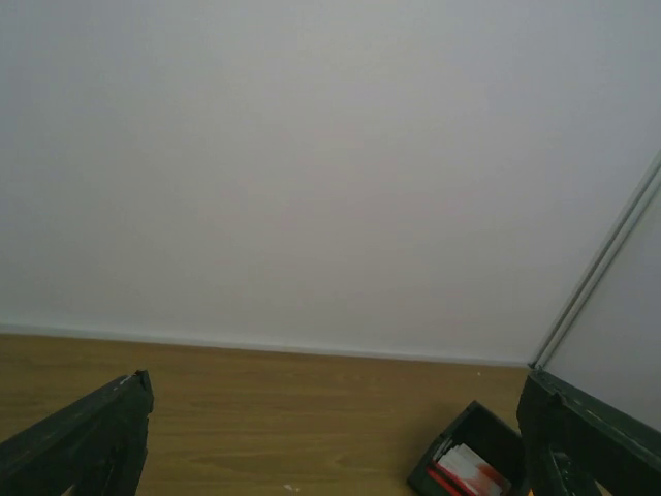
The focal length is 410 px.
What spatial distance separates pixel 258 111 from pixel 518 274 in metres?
0.607

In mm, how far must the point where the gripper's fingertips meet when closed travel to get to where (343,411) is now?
591

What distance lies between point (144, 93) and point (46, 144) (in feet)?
0.453

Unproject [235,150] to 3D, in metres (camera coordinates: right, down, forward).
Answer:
(-0.130, -0.142, 0.565)

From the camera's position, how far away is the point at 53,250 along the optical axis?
1.869 feet

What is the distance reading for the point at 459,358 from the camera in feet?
2.914

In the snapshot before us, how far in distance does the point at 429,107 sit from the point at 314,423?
19.79 inches

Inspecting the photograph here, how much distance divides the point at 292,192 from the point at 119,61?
0.276 meters

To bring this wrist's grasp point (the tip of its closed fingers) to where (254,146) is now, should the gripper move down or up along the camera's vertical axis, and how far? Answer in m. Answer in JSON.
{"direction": "up", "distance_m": 0.183}

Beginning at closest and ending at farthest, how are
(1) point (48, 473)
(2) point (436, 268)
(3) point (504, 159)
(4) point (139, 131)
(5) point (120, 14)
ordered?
1. (1) point (48, 473)
2. (5) point (120, 14)
3. (4) point (139, 131)
4. (3) point (504, 159)
5. (2) point (436, 268)

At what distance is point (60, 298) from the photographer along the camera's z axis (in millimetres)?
606

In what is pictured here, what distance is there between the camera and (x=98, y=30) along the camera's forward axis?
46.1 centimetres

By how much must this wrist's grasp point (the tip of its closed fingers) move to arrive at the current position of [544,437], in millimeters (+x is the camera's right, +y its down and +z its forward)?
(44, 4, -12)

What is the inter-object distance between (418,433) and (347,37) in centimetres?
59.9

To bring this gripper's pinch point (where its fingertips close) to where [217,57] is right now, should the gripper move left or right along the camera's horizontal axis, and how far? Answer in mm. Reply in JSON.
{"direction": "left", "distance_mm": 141}

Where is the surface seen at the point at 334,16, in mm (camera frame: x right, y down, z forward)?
(6, -302, 515)

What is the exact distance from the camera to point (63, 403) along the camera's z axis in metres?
0.530

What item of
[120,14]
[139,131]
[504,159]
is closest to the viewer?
[120,14]

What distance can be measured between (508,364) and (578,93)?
58.7 cm

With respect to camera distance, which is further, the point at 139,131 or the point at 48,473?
the point at 139,131

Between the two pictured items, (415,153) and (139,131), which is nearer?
(139,131)

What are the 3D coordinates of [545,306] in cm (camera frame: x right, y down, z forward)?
(48.4, 12.1, 89.9)

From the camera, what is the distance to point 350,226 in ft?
2.199

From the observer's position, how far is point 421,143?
63.0cm

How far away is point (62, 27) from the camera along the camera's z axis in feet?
1.484

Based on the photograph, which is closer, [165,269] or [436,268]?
[165,269]

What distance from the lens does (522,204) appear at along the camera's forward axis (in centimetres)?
74.0
